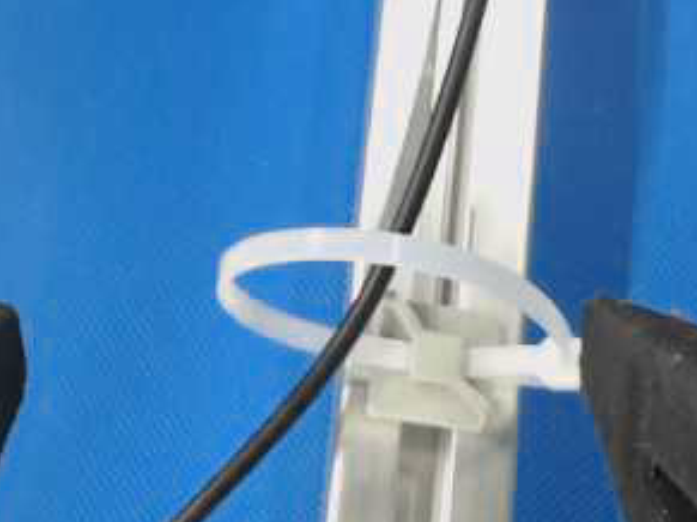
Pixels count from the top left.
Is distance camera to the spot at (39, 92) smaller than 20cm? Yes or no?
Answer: No.
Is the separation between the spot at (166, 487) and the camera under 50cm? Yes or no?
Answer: Yes.
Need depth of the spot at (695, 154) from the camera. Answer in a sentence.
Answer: The depth is 29.7cm.
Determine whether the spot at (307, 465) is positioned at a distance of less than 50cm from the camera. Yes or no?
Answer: Yes.
